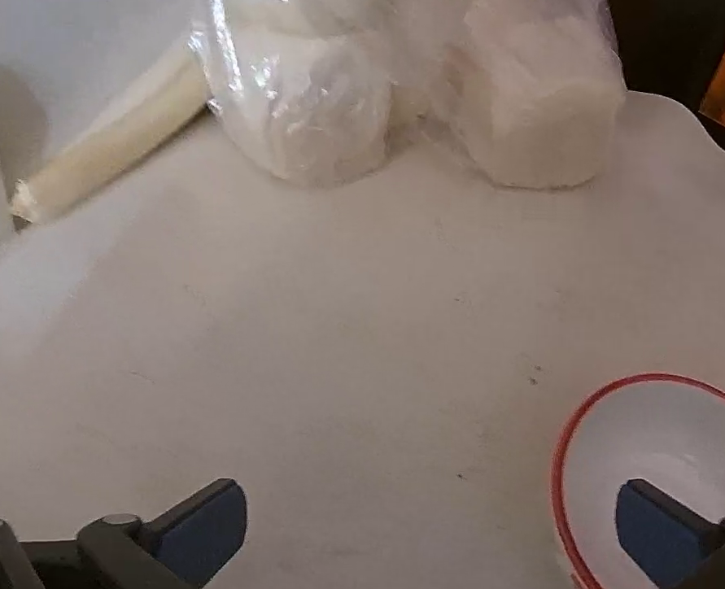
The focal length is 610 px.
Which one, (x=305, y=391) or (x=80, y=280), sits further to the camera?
(x=80, y=280)

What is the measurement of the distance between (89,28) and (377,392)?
0.663ft

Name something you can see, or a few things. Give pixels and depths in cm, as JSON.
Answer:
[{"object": "white desk", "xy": [342, 350], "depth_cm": 22.0}]

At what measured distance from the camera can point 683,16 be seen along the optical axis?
51.6 centimetres

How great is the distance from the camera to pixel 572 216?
0.924ft

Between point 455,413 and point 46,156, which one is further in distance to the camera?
point 46,156

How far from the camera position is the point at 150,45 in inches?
10.51

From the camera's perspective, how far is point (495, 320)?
23.4 centimetres

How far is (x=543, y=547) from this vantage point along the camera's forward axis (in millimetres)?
174

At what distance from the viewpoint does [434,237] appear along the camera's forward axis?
26.2 centimetres

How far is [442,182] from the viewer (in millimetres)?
287

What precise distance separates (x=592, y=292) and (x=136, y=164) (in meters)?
0.215

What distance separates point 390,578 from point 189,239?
157mm

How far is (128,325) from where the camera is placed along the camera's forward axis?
218mm

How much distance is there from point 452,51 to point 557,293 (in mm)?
112

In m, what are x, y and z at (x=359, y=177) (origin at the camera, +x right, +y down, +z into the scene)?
(-0.002, -0.055, 0.284)

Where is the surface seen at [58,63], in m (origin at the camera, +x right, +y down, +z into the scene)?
(-0.135, -0.103, 0.231)

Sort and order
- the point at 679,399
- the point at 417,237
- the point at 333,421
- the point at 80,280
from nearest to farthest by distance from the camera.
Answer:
the point at 679,399
the point at 333,421
the point at 80,280
the point at 417,237
